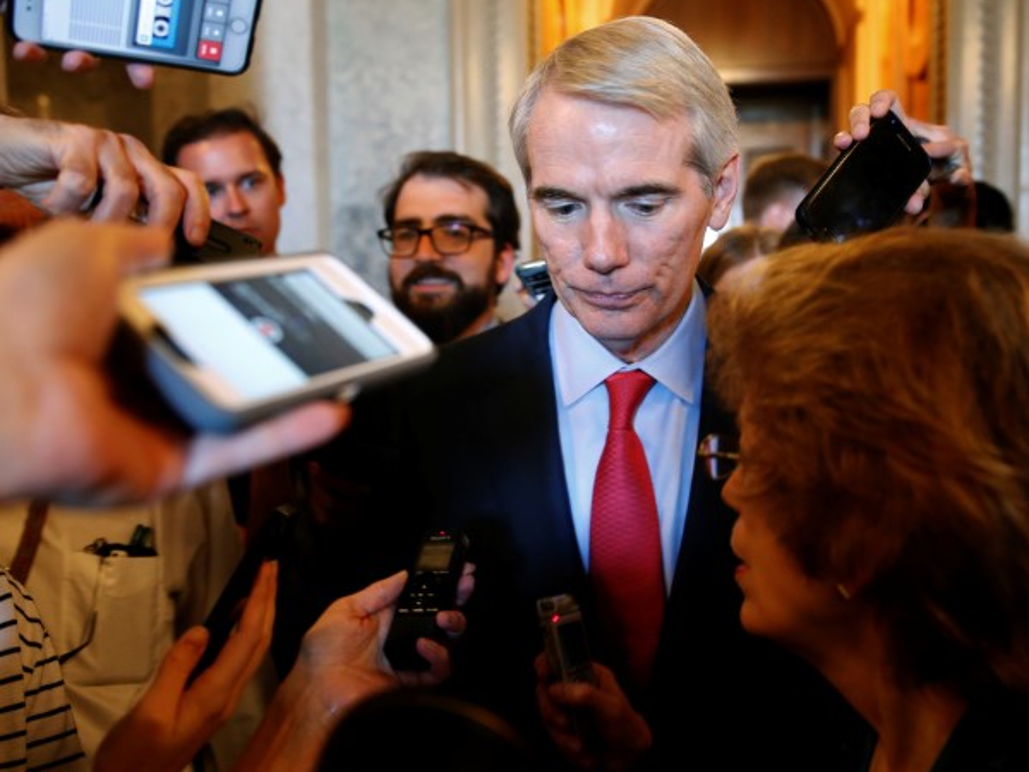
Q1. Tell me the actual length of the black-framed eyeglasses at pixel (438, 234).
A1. approximately 0.140 metres

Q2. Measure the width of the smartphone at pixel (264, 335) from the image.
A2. approximately 0.060 metres

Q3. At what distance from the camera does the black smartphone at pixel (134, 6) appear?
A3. approximately 0.776 metres

